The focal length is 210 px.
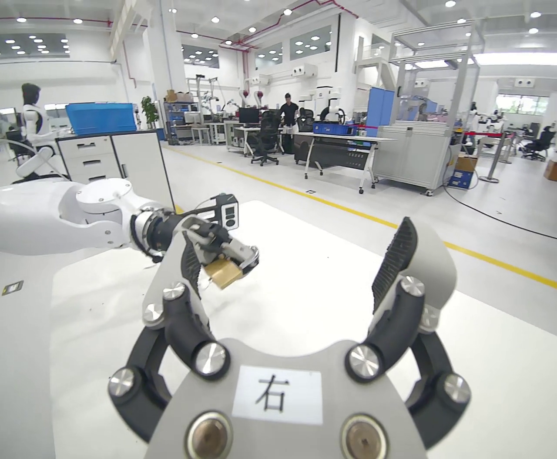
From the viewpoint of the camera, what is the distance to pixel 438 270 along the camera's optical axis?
0.256ft

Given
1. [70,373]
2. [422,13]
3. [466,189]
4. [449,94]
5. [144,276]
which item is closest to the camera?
[70,373]

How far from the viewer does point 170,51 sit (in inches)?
190.34

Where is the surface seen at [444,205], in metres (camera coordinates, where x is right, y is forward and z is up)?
(2.038, 2.526, 0.137)

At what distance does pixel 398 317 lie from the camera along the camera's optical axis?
6.9cm

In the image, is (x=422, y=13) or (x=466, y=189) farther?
(x=422, y=13)

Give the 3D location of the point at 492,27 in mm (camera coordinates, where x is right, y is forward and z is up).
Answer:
(4737, 4026, 4227)

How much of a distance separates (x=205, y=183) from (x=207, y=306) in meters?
3.438

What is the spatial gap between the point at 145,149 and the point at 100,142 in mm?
385

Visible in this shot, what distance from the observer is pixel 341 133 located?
3.274m

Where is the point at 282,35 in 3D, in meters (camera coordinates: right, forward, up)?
(0.073, 5.970, 5.343)

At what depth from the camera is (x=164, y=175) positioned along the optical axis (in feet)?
7.418

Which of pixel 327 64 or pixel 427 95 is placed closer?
pixel 427 95

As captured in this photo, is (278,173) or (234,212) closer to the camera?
(234,212)

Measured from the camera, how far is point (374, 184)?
3279mm

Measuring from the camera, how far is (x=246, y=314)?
1.133 feet

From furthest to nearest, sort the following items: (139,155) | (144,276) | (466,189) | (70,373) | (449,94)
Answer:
(466,189) → (449,94) → (139,155) → (144,276) → (70,373)

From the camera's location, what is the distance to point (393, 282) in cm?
8.6

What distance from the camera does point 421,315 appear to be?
0.229 ft

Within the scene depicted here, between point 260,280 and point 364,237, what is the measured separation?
5.768ft

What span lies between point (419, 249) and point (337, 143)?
11.992ft

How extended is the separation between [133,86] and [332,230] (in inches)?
268.23

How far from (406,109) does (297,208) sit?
2.279m
